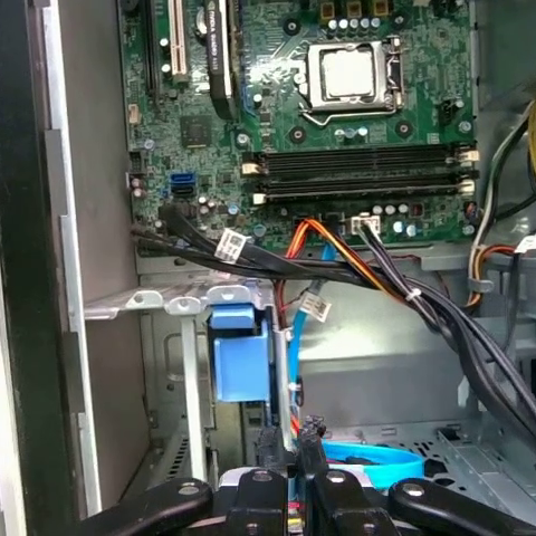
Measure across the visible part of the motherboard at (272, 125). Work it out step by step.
Real size ~ 24.3 cm
Edges: (127, 125), (474, 125)
Apparent size = 474 - 127 = 347 px
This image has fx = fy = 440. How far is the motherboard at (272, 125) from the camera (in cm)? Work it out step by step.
Depth = focal length * real size / apparent size = 440 * 24.3 / 347 = 30.8 cm
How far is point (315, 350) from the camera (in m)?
0.34
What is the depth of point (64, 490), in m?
0.17
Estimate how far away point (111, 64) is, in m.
0.29
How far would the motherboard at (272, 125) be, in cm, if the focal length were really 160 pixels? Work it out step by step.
Depth = focal length * real size / apparent size = 160 * 24.3 / 347 = 11.2 cm
